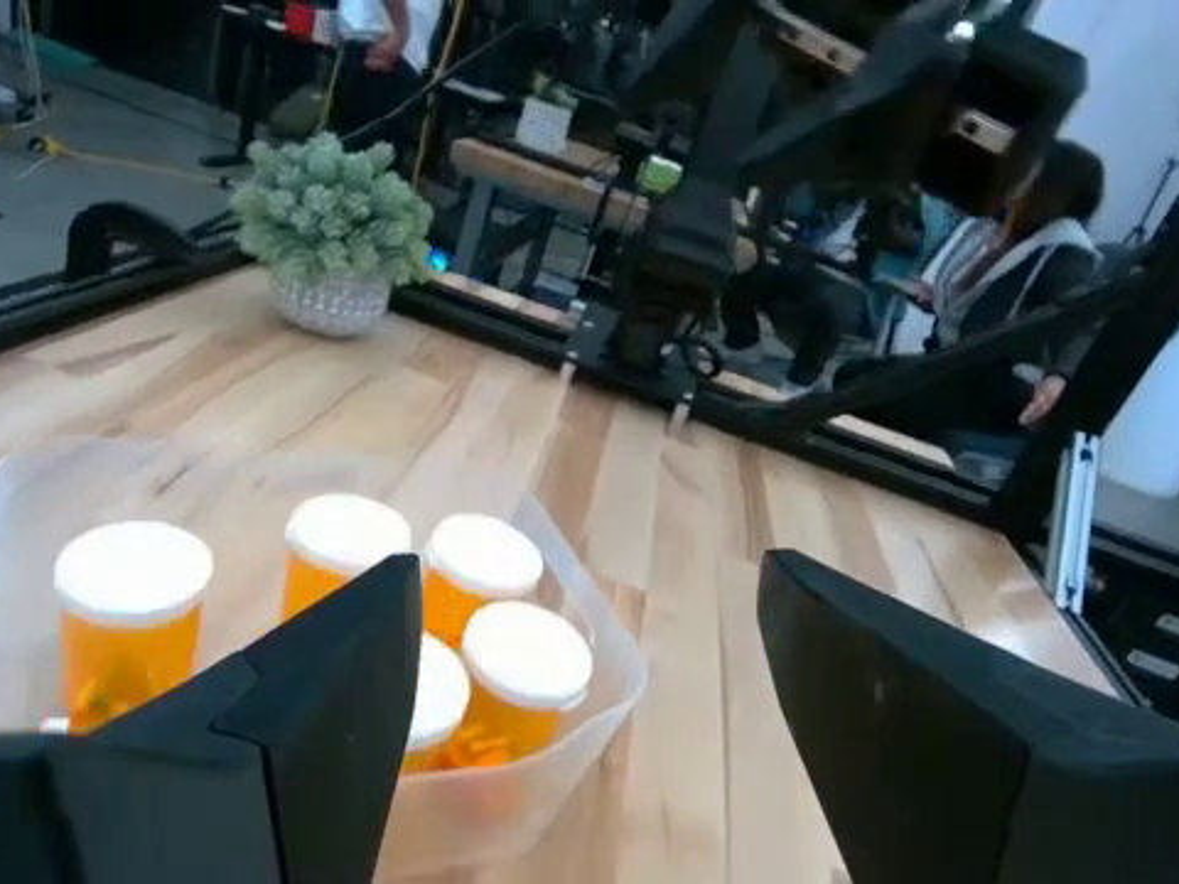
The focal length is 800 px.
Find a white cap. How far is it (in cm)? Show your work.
Location: (524, 647)
Edges: (465, 631), (588, 680)
Apparent size = √((588 - 465)² + (680 - 631)²) = 132 px
Real size ≈ 4.4 cm
Distance from the camera = focal length × real size / apparent size = 800 × 4.4 / 132 = 26.7 cm
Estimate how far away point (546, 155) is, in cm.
228.0
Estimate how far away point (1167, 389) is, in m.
3.97
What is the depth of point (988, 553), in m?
0.66
